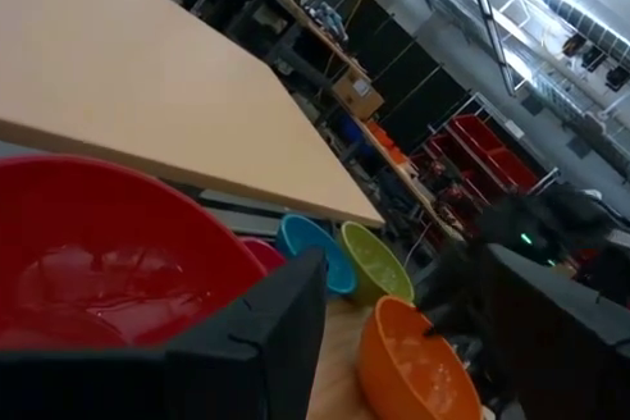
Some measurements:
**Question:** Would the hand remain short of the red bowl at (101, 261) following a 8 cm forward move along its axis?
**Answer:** Yes

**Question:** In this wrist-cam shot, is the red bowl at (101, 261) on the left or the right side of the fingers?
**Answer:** left

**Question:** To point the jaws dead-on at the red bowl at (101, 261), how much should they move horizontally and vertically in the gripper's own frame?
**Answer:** Left: 22.3 cm; down: 10.5 cm

